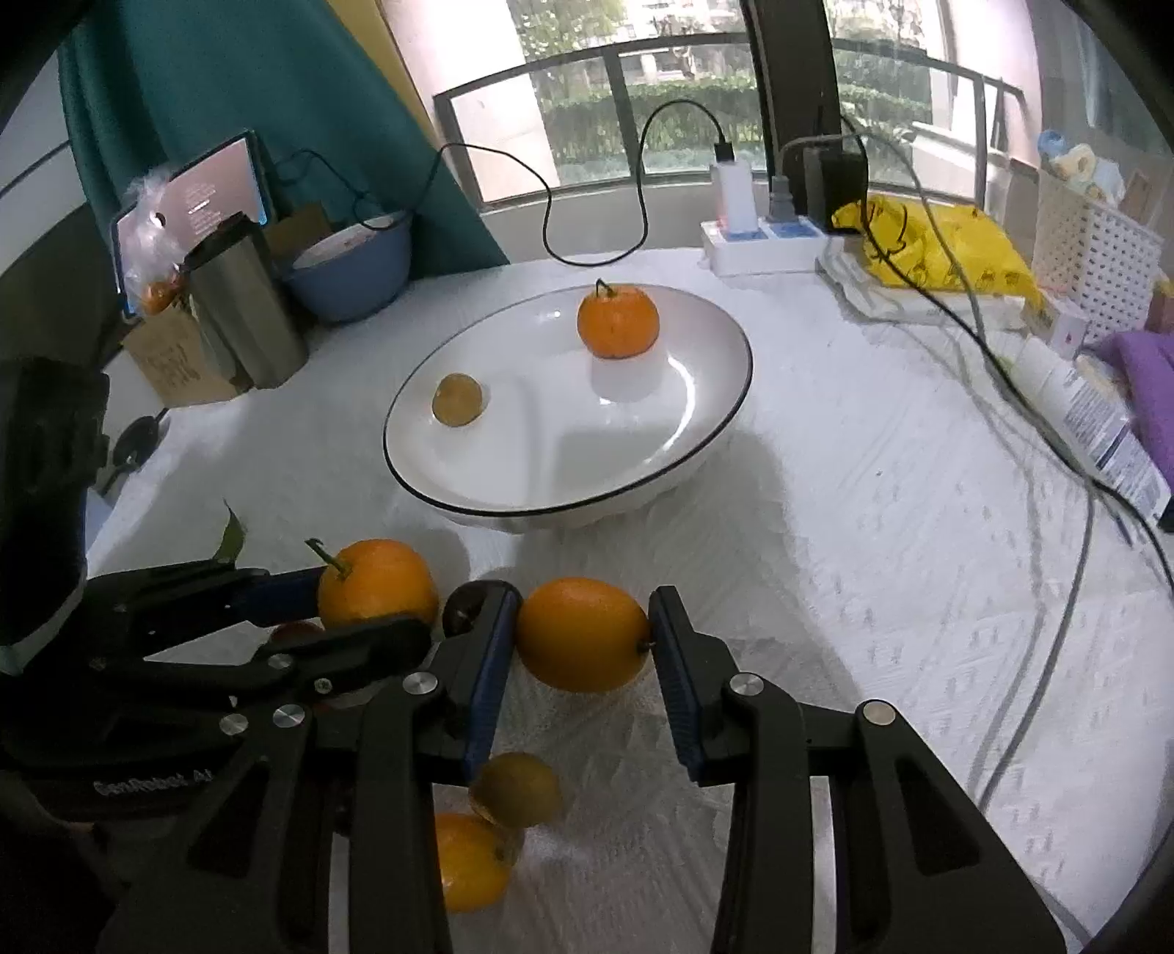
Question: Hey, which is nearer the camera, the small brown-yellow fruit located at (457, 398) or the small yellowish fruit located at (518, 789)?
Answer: the small yellowish fruit

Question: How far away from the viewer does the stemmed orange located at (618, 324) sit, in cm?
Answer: 22.1 cm

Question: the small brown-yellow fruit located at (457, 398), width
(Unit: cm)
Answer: 2.7 cm

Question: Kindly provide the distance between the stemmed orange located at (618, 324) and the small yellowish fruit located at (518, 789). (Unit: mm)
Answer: 205 mm

